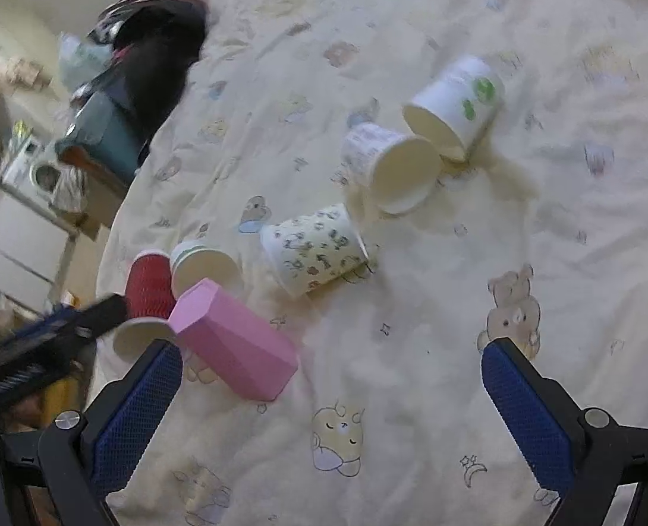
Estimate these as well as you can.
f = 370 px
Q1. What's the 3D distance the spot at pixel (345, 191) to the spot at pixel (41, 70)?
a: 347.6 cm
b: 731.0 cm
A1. a

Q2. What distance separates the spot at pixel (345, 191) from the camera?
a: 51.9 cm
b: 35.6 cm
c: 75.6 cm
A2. b

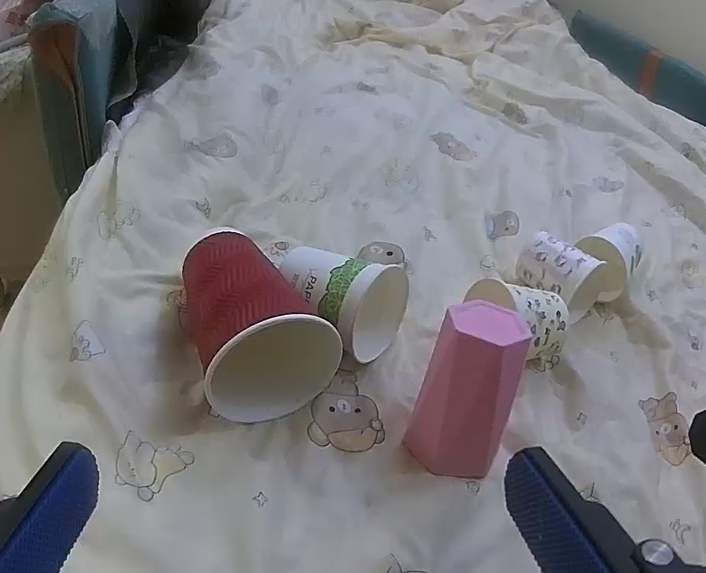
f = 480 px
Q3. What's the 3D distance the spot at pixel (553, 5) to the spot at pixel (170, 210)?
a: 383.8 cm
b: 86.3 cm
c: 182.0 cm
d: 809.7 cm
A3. c

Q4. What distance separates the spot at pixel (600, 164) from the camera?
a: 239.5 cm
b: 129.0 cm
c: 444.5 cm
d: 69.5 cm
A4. d

